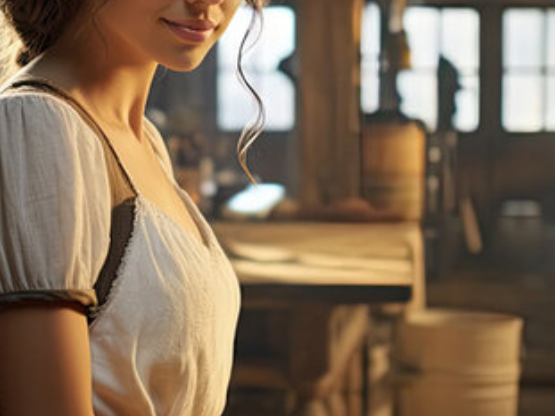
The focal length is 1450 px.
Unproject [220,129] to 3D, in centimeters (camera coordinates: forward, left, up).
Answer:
(1257, 50, 68)

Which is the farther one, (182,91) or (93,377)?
(182,91)

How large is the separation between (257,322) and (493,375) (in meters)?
0.73

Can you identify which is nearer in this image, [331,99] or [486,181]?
[331,99]

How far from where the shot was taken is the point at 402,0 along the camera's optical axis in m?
9.25

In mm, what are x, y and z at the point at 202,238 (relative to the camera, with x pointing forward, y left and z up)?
(1436, 74, -30)

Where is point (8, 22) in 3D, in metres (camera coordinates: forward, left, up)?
(1.45, 0.27, 0.19)

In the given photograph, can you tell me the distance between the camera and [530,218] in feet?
40.6

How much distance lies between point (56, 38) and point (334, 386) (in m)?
3.04

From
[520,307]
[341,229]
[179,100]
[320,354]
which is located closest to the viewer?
[320,354]

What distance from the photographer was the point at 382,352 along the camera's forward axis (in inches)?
197

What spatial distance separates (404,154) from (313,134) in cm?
35

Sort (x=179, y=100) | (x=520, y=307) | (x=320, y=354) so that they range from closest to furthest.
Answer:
1. (x=320, y=354)
2. (x=520, y=307)
3. (x=179, y=100)

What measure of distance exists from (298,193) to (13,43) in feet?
13.1

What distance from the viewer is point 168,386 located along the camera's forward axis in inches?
51.5

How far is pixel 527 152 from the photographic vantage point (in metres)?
13.2

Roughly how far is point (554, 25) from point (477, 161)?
1.47 metres

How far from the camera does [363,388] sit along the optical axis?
4782 millimetres

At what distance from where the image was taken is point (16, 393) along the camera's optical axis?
3.78 ft

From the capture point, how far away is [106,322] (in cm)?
125

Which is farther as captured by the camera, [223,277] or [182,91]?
[182,91]

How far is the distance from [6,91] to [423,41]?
1213cm

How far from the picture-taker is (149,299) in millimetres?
1271
